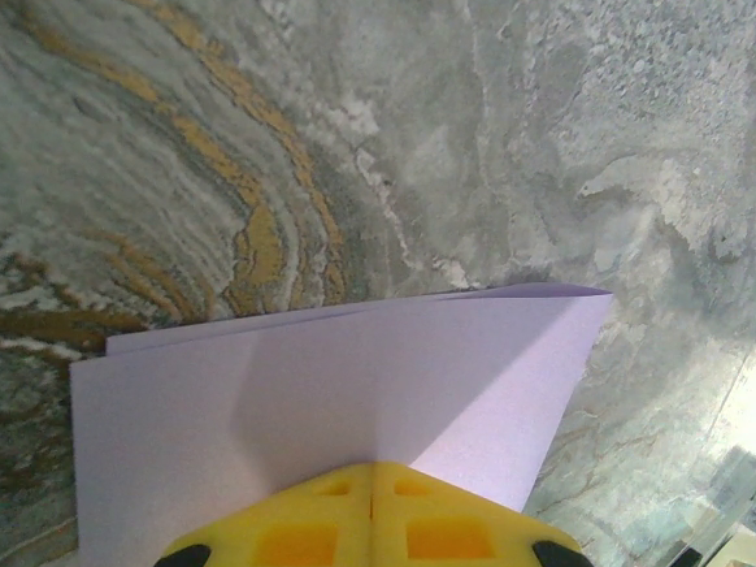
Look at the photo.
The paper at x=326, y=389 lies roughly 3 cm from the fingertips.
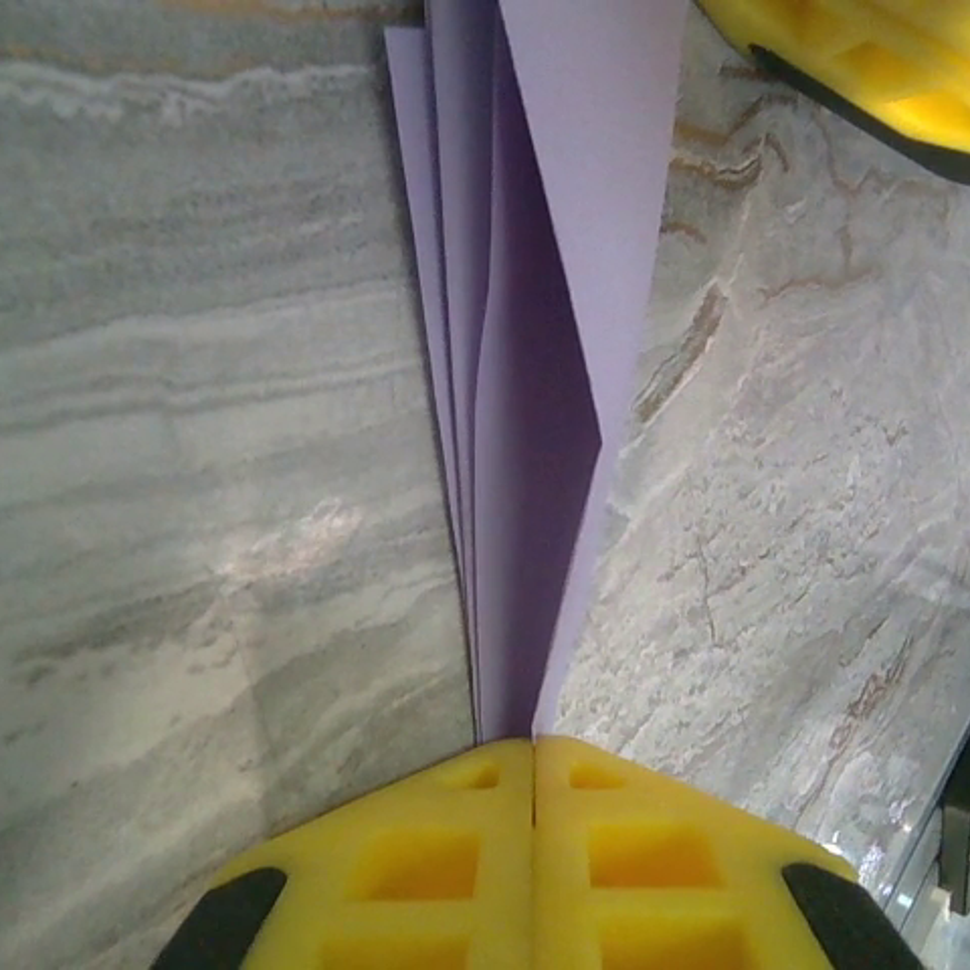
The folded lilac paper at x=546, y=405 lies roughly 4 cm from the fingertips.
